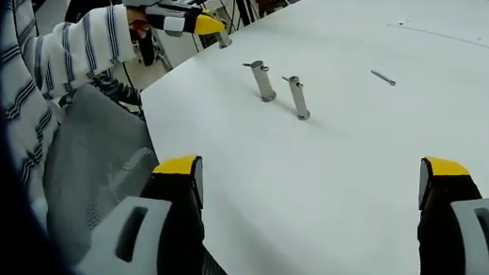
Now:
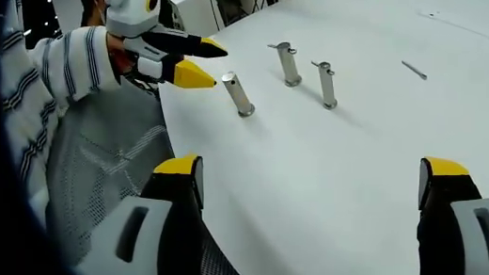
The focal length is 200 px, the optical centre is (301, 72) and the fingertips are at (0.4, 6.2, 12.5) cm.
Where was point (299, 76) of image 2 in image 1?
[273, 92]
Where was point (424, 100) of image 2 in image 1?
[396, 105]
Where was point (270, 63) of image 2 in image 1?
[246, 81]
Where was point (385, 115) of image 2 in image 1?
[356, 122]
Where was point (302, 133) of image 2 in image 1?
[278, 144]
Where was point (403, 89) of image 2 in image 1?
[374, 97]
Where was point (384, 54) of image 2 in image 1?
[354, 65]
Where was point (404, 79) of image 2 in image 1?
[375, 87]
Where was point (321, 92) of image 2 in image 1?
[294, 105]
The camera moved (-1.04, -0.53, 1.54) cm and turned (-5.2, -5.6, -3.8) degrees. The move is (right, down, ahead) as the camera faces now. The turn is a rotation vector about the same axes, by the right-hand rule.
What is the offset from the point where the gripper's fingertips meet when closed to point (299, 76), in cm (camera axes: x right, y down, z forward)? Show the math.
In image 1: (273, 92)
Lens distortion: small
Without the rotation = (273, 92) rotated by (5.2, 5.6, 3.8) degrees = (292, 72)
Parallax in x = 292 − 299 = -7 px, too small to triangulate
Depth ≈ 30.5 cm
Right of the camera = (x − centre x) × depth / focal length = (299 − 301) × 30.5 / 200 = -0.3 cm
Down from the camera = (y − centre y) × depth / focal length = (76 − 72) × 30.5 / 200 = 0.6 cm
From the fingertips = (right, down, depth) − fingertips = (-0.3, 0.6, 30.5) − (0.4, 6.2, 12.5) = (-0.7, -5.6, 18.0) cm
Between the fingers? no
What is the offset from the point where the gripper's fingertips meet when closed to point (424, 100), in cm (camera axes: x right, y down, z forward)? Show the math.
In image 1: (396, 105)
Lens distortion: too large to triangulate
Depth ≈ 22.5 cm
Right of the camera ≈ 16.2 cm
Down from the camera ≈ 3.7 cm
From the fingertips = (right, down, depth) − fingertips = (16.2, 3.7, 22.5) − (0.4, 6.2, 12.5) = (15.8, -2.5, 10.0) cm
Between the fingers? no
